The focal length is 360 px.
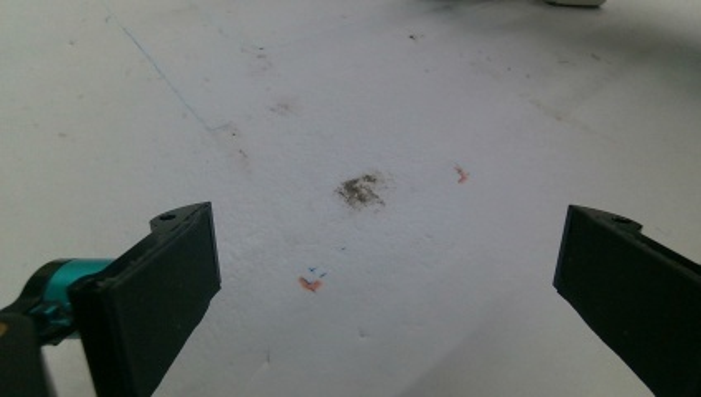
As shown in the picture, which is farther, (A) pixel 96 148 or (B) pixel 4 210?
(A) pixel 96 148

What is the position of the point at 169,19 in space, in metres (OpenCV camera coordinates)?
(-0.132, -0.131, 0.260)

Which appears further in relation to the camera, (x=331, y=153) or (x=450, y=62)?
(x=450, y=62)

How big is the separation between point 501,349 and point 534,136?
134 mm

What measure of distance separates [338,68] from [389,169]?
92mm

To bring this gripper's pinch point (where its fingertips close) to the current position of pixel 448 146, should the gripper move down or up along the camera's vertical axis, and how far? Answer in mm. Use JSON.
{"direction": "up", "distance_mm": 37}

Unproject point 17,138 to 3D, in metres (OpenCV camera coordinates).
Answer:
(-0.169, -0.031, 0.180)

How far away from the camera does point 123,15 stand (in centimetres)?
25.6

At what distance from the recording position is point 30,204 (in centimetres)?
15.8

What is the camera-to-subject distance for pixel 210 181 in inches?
6.88

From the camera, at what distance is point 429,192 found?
182 millimetres

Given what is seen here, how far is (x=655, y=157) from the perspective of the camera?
0.215 metres

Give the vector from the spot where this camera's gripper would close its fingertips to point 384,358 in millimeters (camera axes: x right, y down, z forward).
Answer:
(3, 52, 19)

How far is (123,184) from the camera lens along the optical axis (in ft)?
0.554

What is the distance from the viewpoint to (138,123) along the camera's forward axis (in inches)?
7.62

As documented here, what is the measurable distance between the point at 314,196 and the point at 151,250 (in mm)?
108

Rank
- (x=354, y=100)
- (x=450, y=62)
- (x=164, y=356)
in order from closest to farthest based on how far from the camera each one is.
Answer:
(x=164, y=356), (x=354, y=100), (x=450, y=62)

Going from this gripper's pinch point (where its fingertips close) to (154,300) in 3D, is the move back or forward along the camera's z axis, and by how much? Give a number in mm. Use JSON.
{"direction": "back", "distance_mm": 47}

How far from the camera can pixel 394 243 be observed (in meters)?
0.163

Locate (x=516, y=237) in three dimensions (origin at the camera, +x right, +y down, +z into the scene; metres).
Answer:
(0.079, 0.018, 0.171)

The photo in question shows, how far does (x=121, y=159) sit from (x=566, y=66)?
0.990 ft

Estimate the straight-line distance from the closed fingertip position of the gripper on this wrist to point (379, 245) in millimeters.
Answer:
50

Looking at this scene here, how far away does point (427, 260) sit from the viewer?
6.25 inches

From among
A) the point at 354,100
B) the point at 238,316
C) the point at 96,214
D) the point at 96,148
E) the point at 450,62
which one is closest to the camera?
the point at 238,316

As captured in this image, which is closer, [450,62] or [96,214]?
[96,214]

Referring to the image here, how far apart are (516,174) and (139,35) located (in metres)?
0.259

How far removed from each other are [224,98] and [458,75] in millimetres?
156
